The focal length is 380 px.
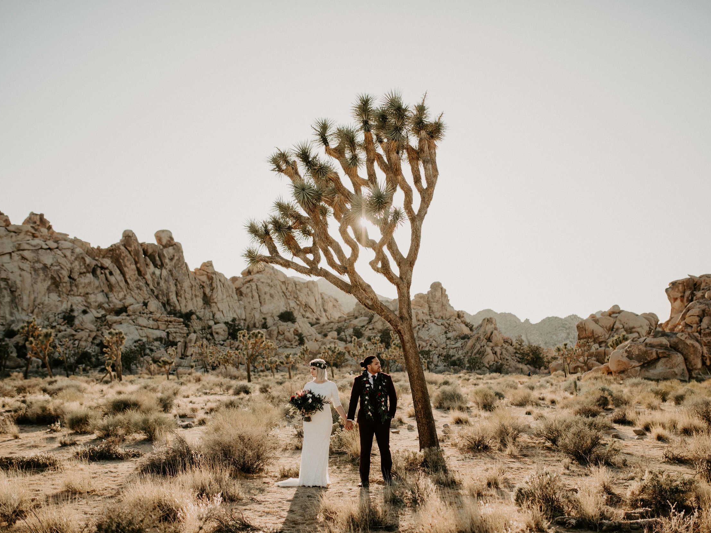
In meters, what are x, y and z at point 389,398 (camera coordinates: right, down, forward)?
(0.54, 2.08, 6.06)

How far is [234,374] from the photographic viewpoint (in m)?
37.4

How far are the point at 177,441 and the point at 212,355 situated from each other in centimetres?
4672

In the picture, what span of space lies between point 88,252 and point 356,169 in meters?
68.5

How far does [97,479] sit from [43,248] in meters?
65.3

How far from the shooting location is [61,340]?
48336 millimetres

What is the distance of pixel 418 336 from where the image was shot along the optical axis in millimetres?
66073

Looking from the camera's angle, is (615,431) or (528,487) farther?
(615,431)

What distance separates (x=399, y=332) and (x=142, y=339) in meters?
57.6

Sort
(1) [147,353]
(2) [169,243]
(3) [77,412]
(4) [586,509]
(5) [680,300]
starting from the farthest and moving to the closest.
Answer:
(2) [169,243] > (1) [147,353] > (5) [680,300] > (3) [77,412] > (4) [586,509]

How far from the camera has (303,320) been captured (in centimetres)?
7722

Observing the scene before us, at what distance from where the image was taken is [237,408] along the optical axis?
468 inches

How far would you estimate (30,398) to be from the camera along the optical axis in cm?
1514

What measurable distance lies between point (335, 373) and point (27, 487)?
129 feet

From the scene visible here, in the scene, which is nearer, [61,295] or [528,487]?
[528,487]

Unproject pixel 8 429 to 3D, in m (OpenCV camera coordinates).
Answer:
(-8.94, 4.21, 10.14)

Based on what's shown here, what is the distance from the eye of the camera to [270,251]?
921 cm

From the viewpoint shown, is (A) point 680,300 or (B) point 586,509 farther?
(A) point 680,300

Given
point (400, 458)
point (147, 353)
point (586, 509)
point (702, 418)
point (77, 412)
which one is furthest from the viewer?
point (147, 353)

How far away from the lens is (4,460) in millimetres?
6895

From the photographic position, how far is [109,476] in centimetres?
640

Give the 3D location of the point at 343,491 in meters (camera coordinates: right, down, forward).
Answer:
(-0.18, 3.29, 5.62)

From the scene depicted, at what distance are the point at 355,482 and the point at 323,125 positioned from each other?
7.47m
